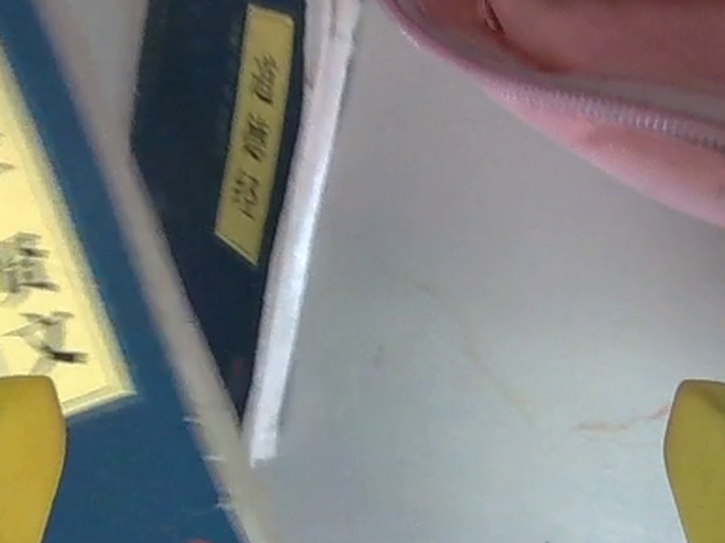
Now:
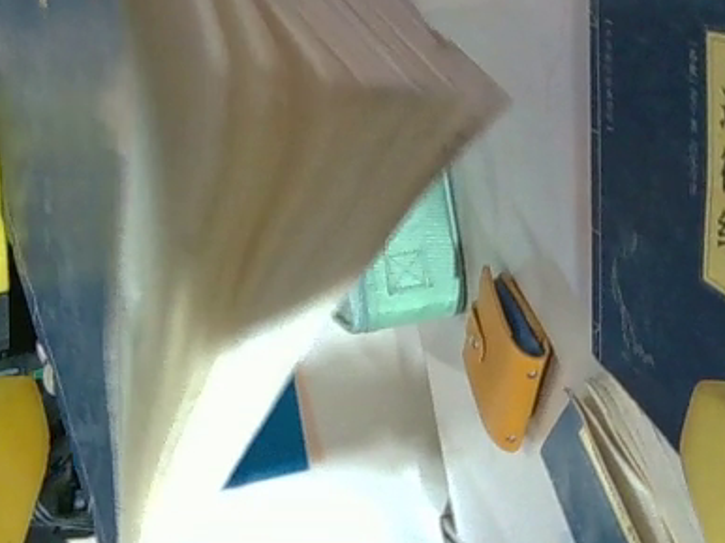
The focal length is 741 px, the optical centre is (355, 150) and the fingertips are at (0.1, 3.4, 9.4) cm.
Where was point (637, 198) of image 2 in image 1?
[169, 158]
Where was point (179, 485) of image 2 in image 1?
out of view
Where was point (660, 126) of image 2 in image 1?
[198, 90]
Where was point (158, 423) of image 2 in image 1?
out of view
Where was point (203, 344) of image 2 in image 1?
out of view
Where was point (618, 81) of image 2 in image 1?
[168, 45]
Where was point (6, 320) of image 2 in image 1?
out of view
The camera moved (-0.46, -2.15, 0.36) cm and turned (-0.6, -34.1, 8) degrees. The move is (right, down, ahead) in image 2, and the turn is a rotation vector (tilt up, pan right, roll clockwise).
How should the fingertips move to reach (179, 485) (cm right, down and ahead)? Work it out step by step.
Same point in image 1: out of view, so can't triangulate
Depth ≈ 11.3 cm
Right of the camera = (x - centre x) × depth / focal length = (179 - 355) × 11.3 / 741 = -2.7 cm
Down from the camera = (y - centre y) × depth / focal length = (485 - 150) × 11.3 / 741 = 5.1 cm
From the fingertips = (right, down, depth) - fingertips = (-2.7, 5.1, 11.3) - (0.1, 3.4, 9.4) = (-2.8, 1.7, 1.9) cm
If I closed now, would that point be between the fingertips? no
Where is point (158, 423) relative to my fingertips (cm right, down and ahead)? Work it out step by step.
Same point in image 1: out of view, so can't triangulate
Depth ≈ 10.1 cm
Right of the camera = (x - centre x) × depth / focal length = (158 - 355) × 10.1 / 741 = -2.7 cm
Down from the camera = (y - centre y) × depth / focal length = (423 - 150) × 10.1 / 741 = 3.7 cm
From the fingertips = (right, down, depth) - fingertips = (-2.7, 3.7, 10.1) - (0.1, 3.4, 9.4) = (-2.8, 0.3, 0.7) cm
If I closed now, would that point be between the fingertips? maybe
